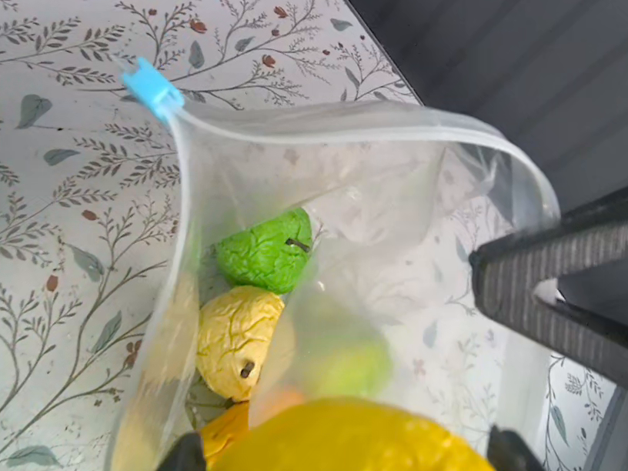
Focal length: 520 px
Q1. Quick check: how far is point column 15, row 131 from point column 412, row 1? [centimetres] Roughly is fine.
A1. about 47cm

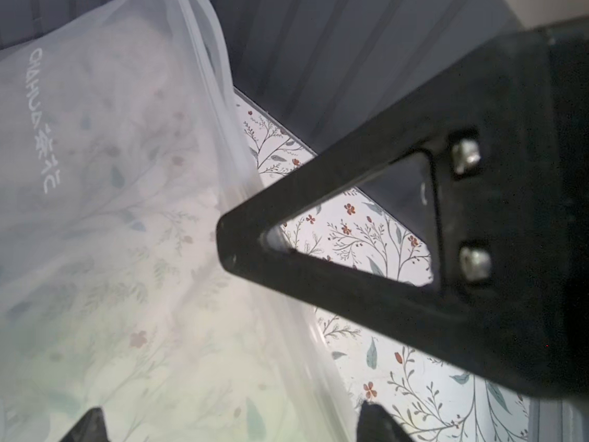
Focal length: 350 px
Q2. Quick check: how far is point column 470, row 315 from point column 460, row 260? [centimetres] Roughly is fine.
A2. about 1cm

